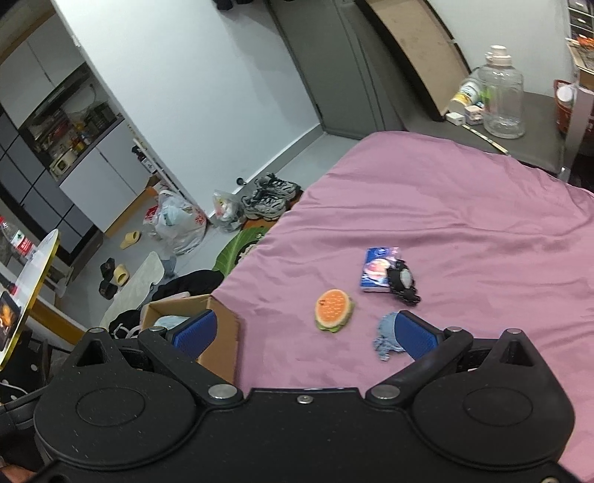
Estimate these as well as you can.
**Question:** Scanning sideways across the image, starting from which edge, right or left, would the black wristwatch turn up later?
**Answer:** Left.

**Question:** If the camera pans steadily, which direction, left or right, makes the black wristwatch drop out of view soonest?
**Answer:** Left.

